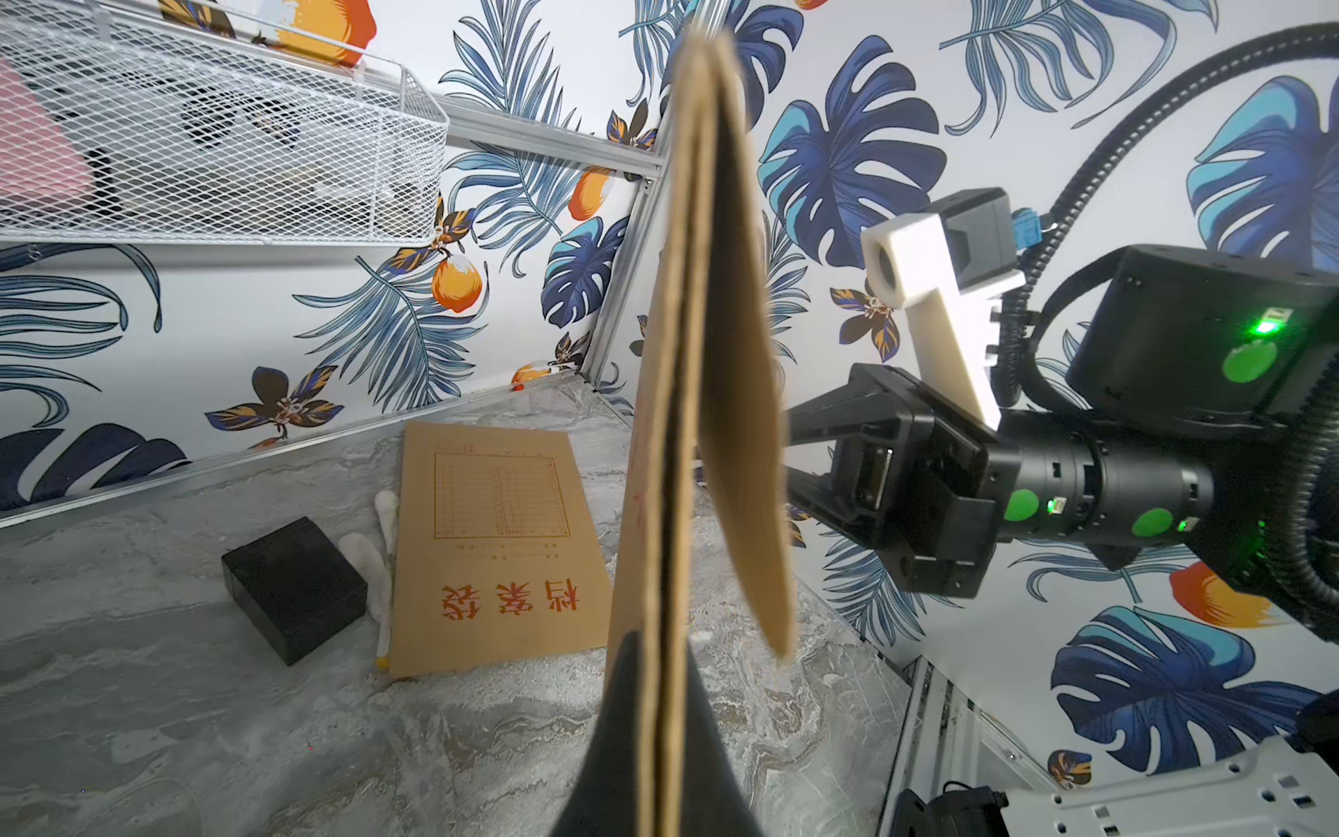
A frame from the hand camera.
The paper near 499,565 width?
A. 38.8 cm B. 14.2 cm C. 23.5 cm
C

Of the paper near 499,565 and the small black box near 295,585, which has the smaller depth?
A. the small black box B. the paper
A

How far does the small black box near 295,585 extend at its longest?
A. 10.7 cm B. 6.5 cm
A

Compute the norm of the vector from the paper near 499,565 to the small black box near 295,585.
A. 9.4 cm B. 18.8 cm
B

